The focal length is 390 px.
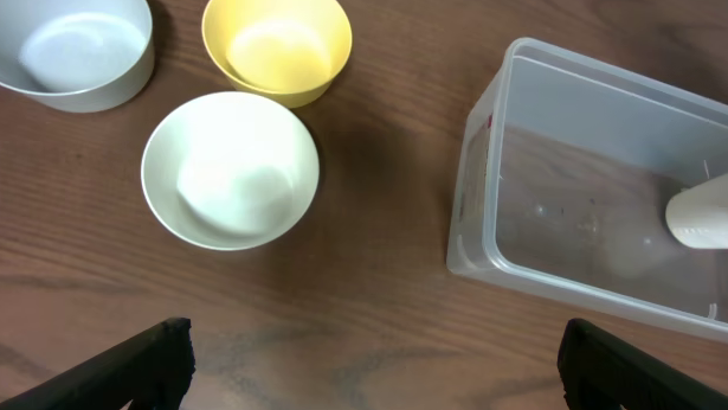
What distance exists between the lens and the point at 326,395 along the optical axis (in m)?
0.28

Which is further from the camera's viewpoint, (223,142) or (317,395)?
(223,142)

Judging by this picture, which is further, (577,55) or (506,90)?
(577,55)

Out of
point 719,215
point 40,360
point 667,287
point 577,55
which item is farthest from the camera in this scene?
point 667,287

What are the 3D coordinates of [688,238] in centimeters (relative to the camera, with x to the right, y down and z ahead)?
(31.4, 3.3, 36.3)

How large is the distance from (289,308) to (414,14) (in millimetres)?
320

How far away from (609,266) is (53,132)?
49.4cm

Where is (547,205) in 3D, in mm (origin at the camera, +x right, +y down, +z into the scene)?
(177, 1, 367)

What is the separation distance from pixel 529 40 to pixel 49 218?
0.38 meters

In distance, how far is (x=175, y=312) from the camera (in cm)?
28.1

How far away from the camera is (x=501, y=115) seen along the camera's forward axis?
0.862 feet

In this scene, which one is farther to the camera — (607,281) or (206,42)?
(607,281)

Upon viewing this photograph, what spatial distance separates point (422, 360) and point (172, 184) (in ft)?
0.78

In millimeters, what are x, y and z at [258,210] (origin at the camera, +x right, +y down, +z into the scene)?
(-85, 4, 311)

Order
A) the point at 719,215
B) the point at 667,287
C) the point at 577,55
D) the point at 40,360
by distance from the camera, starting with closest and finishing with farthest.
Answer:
the point at 40,360 → the point at 577,55 → the point at 719,215 → the point at 667,287

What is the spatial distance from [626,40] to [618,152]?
170 millimetres

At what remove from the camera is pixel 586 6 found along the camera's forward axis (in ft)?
1.51

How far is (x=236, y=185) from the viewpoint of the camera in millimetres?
313

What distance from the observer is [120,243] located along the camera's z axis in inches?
11.29

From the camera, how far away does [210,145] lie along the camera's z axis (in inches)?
12.08

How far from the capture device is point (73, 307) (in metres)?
0.27

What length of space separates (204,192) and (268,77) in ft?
0.40

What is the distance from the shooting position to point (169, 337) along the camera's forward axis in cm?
8.9
